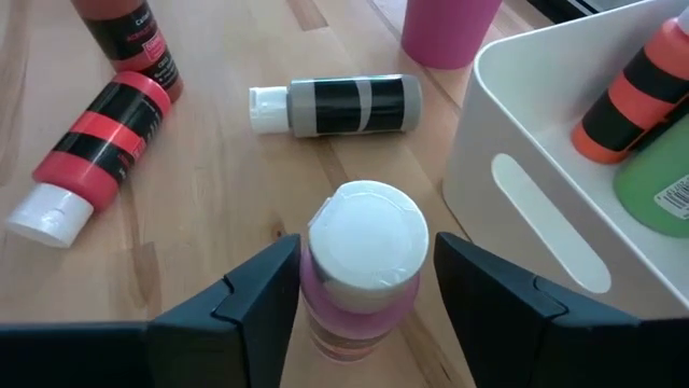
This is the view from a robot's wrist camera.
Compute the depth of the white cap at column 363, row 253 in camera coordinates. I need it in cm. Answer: 8.3 cm
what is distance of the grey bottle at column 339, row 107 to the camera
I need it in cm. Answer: 19.6 cm
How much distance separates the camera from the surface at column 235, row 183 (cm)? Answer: 20.0 cm
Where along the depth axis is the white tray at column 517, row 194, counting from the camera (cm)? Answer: 13.9 cm
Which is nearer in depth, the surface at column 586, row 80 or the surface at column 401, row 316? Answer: The surface at column 401, row 316
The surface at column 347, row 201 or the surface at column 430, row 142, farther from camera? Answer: The surface at column 430, row 142
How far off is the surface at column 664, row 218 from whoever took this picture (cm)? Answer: 17.8 cm
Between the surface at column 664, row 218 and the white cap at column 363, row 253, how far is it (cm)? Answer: 18.7 cm
